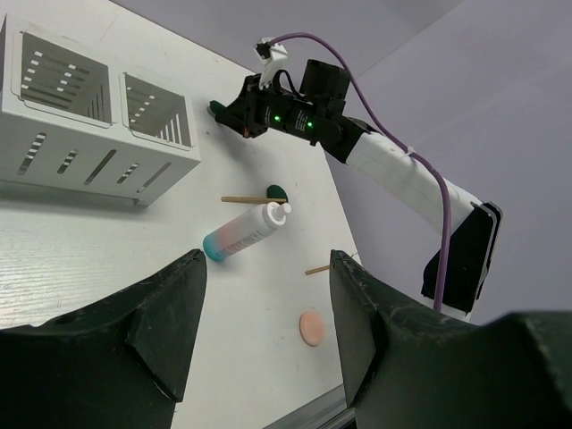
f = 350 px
<question>Please find the distance between the white bottle and the gripper's fingertips.
(A) 307 mm
(B) 186 mm
(C) 508 mm</question>
<answer>(A) 307 mm</answer>
<question>Is the white perforated box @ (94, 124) sitting left or right of the fingertips?
(A) left
(B) right</question>
<answer>(A) left</answer>
<question>How far must the jaws travel forward to reach the level of the white perforated box?
(A) 387 mm
(B) 188 mm</question>
<answer>(B) 188 mm</answer>
